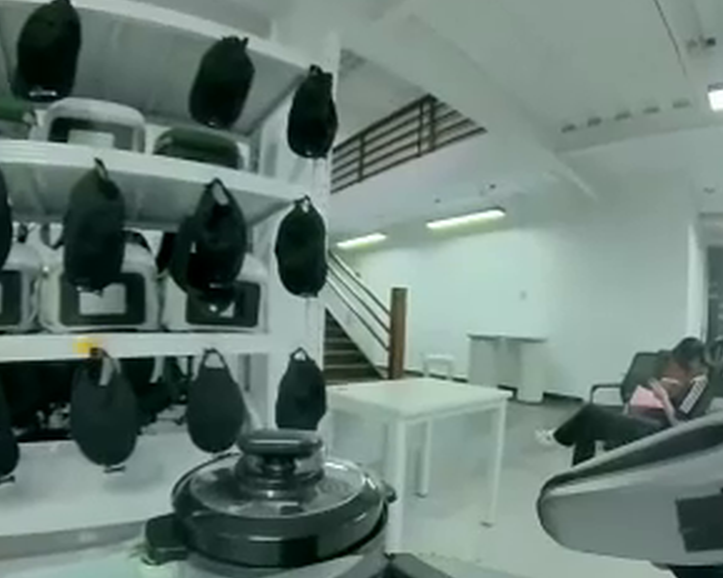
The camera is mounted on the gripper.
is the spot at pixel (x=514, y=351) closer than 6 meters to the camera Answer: yes
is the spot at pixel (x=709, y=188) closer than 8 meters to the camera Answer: yes
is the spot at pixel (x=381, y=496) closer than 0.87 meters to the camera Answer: yes
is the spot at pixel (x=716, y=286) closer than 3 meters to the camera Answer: no
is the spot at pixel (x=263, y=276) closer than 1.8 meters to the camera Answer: yes
